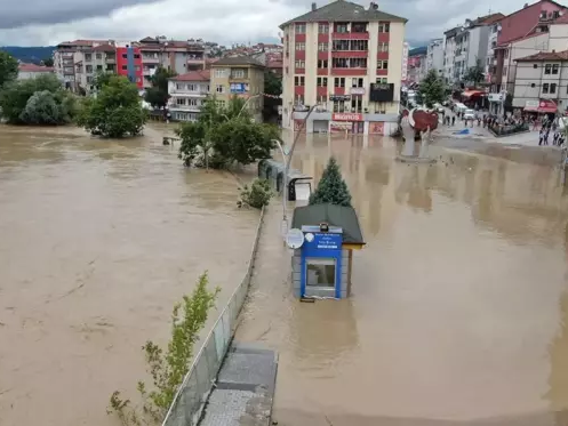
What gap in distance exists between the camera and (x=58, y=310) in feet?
59.2

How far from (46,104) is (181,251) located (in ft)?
210

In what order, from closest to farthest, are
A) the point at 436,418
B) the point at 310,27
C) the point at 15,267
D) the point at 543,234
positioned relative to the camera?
the point at 436,418 < the point at 15,267 < the point at 543,234 < the point at 310,27

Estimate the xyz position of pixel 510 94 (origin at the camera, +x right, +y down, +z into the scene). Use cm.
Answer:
(2732, -1435, 7249)

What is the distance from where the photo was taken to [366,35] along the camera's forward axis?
225 ft

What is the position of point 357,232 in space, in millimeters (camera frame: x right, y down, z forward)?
(2237, 594, 18380)

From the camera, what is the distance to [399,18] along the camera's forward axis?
6744cm

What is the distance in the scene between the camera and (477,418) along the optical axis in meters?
12.7

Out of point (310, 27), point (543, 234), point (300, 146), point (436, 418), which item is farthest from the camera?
point (310, 27)

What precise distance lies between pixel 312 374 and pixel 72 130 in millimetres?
69544

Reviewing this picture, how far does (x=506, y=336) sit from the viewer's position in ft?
54.0

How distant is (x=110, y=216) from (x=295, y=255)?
46.9 feet

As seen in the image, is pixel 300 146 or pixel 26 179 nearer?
pixel 26 179

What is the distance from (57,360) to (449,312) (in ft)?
36.2

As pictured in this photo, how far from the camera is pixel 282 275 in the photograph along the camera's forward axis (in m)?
20.9

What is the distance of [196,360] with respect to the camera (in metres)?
10.7

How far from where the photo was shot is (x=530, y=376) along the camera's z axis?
14.4 metres

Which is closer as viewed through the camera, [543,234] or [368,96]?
[543,234]

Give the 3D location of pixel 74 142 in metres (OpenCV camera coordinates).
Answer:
(-22.11, -7.49, 63.70)

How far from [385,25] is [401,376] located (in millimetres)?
59944

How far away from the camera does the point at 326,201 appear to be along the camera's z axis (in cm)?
2284

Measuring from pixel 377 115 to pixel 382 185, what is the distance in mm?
32376

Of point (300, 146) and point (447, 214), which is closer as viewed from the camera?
point (447, 214)
